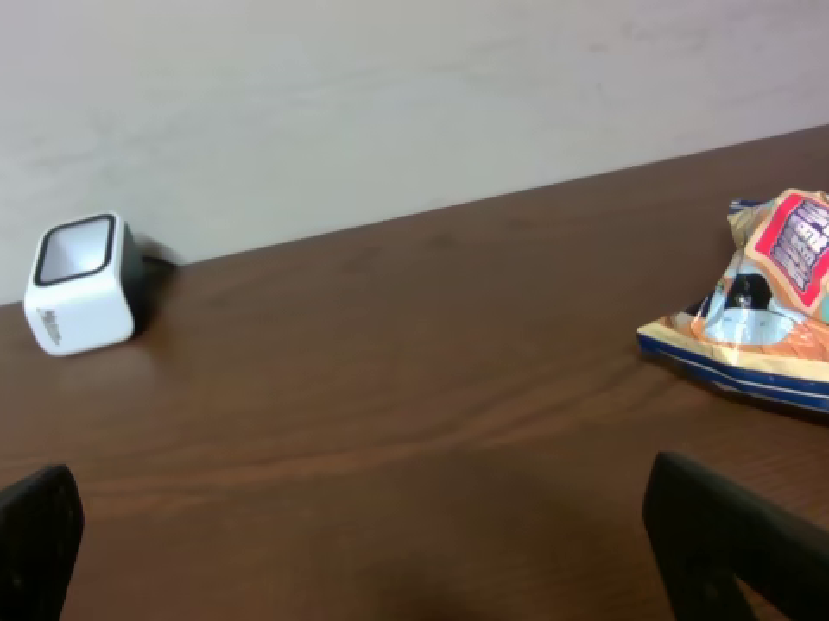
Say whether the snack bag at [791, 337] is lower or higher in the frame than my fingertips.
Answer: The snack bag at [791, 337] is higher in the frame.
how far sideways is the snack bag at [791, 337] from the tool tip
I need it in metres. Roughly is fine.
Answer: That's 0.21 m to the right.
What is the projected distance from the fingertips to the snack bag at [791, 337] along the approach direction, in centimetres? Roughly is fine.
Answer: That'd be 17 cm.
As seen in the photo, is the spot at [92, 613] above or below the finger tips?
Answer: The spot at [92, 613] appears below the finger tips in the photo.
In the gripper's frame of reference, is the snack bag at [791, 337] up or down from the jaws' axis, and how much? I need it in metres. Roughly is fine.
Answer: Go 0.05 m down.
